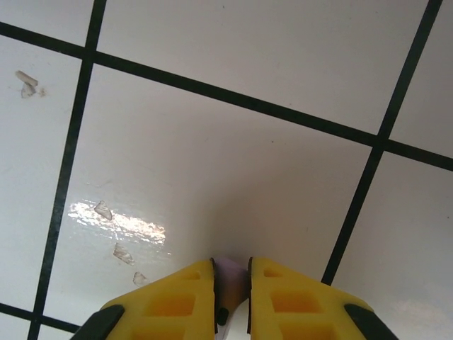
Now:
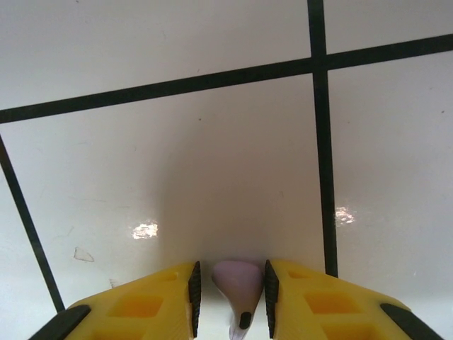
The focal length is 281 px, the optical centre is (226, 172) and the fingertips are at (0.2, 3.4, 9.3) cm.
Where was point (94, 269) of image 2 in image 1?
[106, 227]
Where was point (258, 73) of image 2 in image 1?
[335, 128]
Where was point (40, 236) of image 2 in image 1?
[71, 177]
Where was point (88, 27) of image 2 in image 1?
[220, 30]
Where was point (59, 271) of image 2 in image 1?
[70, 215]
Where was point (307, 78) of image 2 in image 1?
[367, 150]
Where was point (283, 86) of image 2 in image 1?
[348, 146]
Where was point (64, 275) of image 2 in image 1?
[72, 220]
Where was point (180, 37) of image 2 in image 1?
[289, 74]
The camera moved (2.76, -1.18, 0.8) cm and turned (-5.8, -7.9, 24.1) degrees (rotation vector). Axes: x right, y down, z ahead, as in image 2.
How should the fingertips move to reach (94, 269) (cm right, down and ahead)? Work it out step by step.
Same point in image 1: (106, 227)
Lens distortion: small
Without the rotation = (106, 227) rotated by (5.8, 7.9, -24.1) degrees = (175, 231)
Disparity in x = 175 - 94 = 81 px
Pixels from centre = 175 - 226 = -51 px
Depth = (focal length * move right - pixels from centre * move ahead) / disparity = (281 * 2.76 - (-51) * 0.8) / 81 = (775.56 - (-40.8)) / 81 = 816.36 / 81 = 10.1 cm
Right of the camera = (x - centre x) * depth / focal length = (94 - 226) * 10.1 / 281 = -4.7 cm
Down from the camera = (y - centre y) * depth / focal length = (269 - 172) * 10.1 / 281 = 3.5 cm
Offset = (right, down, depth) - fingertips = (-4.7, 3.5, 10.1) - (0.2, 3.4, 9.3) = (-4.9, 0.1, 0.8) cm
Between the fingers? no
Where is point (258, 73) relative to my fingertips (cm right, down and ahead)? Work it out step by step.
Same point in image 1: (335, 128)
Lens distortion: small
Without the rotation = (335, 128) rotated by (5.8, 7.9, -24.1) degrees = (348, 42)
Disparity in x = 348 - 258 = 90 px
Pixels from centre = 348 - 226 = 122 px
Depth = (focal length * move right - pixels from centre * move ahead) / disparity = (281 * 2.76 - 122 * 0.8) / 90 = (775.56 - 97.6) / 90 = 677.96 / 90 = 7.5 cm
Right of the camera = (x - centre x) * depth / focal length = (258 - 226) * 7.5 / 281 = 0.9 cm
Down from the camera = (y - centre y) * depth / focal length = (73 - 172) * 7.5 / 281 = -2.6 cm
Offset = (right, down, depth) - fingertips = (0.9, -2.6, 7.5) - (0.2, 3.4, 9.3) = (0.7, -6.0, -1.8) cm
Between the fingers? no
